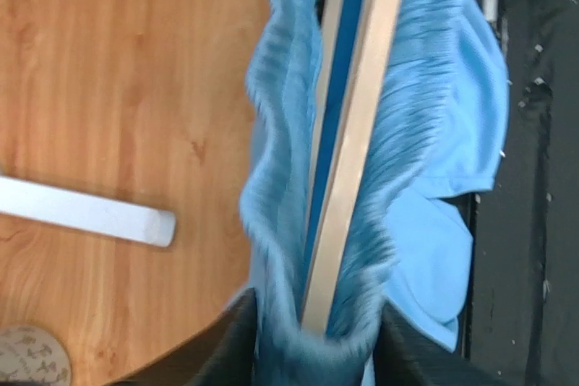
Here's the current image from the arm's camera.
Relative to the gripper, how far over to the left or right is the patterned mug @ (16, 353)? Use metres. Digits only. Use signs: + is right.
-0.221
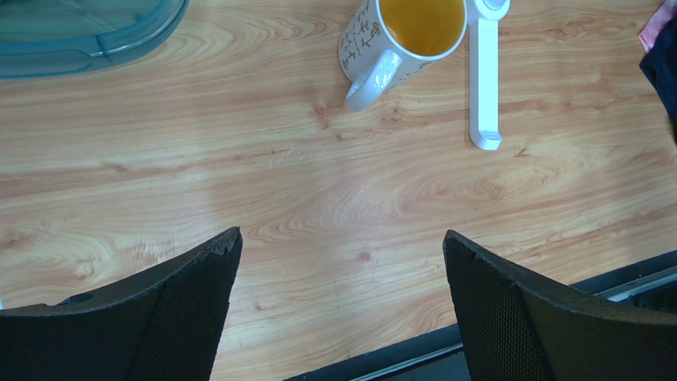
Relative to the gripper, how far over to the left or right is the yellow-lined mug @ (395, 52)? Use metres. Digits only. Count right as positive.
0.043
